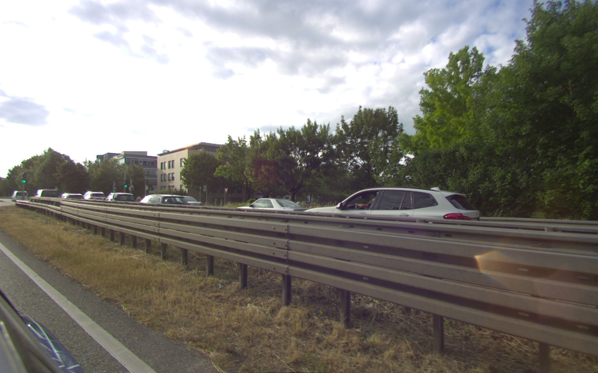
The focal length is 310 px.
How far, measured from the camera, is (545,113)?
14.4 meters

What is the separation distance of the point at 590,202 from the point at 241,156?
37.4 m

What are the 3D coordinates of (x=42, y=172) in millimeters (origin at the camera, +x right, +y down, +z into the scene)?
(-64297, -3374, 79436)

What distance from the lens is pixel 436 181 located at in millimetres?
18746

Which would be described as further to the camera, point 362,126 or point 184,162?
point 184,162

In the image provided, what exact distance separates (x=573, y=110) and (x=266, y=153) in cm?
2685

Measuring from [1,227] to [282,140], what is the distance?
25.3 meters

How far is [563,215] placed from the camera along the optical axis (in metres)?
14.9

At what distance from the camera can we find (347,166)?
109ft

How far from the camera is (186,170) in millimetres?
73570

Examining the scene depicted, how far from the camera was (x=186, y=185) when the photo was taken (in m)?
72.6

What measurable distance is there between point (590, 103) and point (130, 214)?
18440mm

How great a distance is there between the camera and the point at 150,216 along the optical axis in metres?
6.92

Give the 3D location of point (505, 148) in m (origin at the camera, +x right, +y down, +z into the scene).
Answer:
(11.07, -1.89, 16.27)

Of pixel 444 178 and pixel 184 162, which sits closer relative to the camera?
pixel 444 178

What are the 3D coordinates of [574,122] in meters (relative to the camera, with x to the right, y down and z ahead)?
(12.91, -2.85, 14.31)

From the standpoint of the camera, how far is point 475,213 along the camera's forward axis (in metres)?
5.90

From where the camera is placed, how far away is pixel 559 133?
14403 mm

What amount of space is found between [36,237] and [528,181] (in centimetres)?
2033

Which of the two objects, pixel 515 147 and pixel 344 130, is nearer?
pixel 515 147

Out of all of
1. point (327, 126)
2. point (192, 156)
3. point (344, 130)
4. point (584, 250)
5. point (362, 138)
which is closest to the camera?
point (584, 250)

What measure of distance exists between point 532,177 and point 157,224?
17.2 meters

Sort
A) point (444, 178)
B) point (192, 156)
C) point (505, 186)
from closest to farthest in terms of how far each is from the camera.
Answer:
point (505, 186)
point (444, 178)
point (192, 156)
